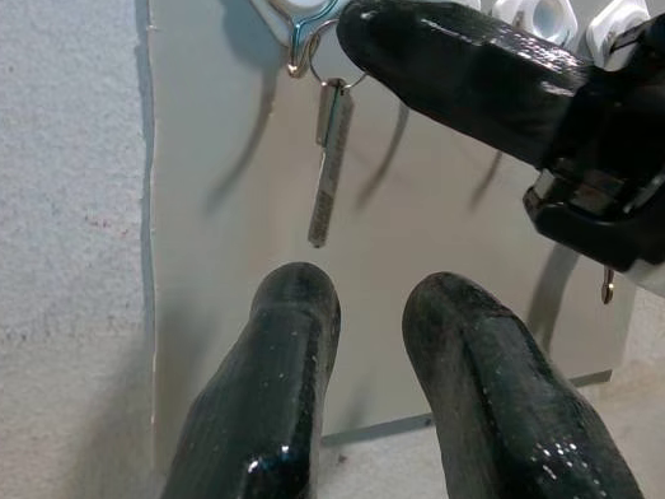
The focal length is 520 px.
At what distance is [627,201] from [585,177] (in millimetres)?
12

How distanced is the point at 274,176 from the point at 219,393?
0.499 feet

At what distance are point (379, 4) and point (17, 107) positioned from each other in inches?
4.73

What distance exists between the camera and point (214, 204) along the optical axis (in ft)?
0.660

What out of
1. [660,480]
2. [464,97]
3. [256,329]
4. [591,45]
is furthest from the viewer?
[660,480]

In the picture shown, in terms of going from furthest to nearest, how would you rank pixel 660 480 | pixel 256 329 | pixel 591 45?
1. pixel 660 480
2. pixel 591 45
3. pixel 256 329

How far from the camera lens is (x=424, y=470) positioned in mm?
294

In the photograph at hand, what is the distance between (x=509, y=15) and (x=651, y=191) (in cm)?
14.3

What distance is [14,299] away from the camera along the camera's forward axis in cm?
18.1

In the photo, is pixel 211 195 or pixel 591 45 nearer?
pixel 211 195

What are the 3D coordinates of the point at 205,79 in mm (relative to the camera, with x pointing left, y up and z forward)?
(46, 62, 189)

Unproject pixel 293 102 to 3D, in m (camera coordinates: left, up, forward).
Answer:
(0.015, 0.058, 0.205)

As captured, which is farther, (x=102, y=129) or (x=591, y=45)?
(x=591, y=45)

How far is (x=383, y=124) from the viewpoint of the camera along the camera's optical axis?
8.86 inches

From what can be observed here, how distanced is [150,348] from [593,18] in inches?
10.53

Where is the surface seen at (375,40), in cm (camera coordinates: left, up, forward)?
(-1.3, 6.0, 14.9)

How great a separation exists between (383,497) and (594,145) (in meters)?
0.225

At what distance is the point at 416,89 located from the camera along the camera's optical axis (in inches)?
5.89

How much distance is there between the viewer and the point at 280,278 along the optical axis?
3.80 inches

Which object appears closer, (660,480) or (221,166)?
(221,166)

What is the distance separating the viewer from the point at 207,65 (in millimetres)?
189

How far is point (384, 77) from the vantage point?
0.154 m

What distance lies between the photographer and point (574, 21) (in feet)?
0.840
